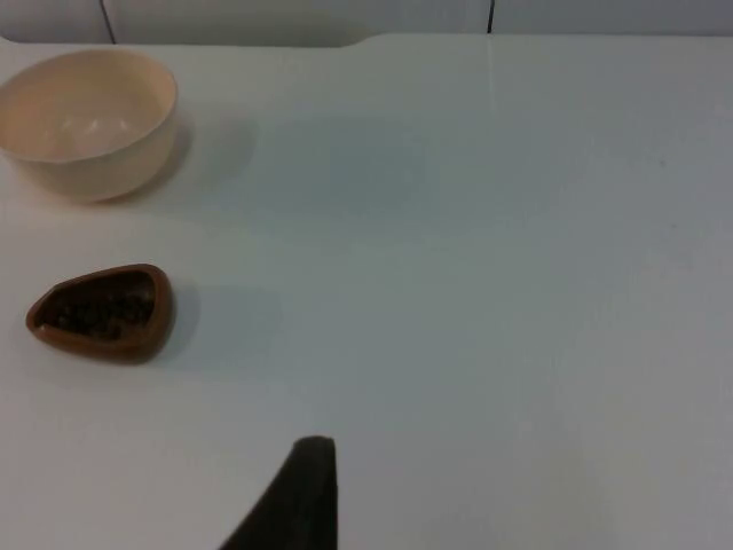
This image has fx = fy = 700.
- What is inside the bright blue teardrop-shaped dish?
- The dish is brown; it holds small dark pieces.
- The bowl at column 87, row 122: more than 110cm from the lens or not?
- No.
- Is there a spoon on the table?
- No, there's no spoon in view.
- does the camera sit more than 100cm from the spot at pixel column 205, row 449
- No.
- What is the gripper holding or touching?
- Nothing that can be seen.
